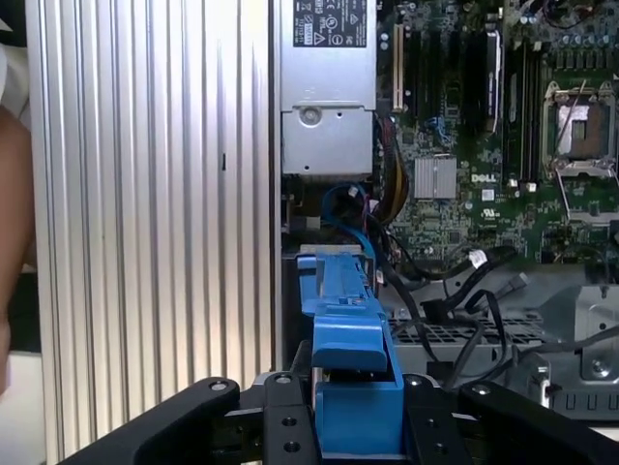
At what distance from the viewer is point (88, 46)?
427 millimetres

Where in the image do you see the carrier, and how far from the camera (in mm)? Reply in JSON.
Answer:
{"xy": [344, 329], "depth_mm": 112}

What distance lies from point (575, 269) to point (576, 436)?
41.4 centimetres

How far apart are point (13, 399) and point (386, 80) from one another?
0.678 meters

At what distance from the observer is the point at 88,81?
42.9 centimetres

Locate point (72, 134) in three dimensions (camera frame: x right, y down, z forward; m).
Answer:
(-0.273, -0.118, 0.433)

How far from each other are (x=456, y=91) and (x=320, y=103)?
0.692 ft

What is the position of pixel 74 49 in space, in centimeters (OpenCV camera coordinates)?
(-26.7, -21.2, 42.8)

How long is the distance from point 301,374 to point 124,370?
1.375ft

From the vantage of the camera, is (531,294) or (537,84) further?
(531,294)

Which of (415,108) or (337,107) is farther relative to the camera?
(415,108)

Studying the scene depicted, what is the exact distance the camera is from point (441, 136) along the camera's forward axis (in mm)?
402

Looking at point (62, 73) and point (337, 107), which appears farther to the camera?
point (62, 73)

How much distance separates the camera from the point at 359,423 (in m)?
0.103

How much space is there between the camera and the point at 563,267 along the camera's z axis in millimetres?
424

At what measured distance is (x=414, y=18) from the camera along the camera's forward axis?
393mm

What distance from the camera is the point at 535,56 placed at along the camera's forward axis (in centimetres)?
38.9

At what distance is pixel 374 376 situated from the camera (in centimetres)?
11.4
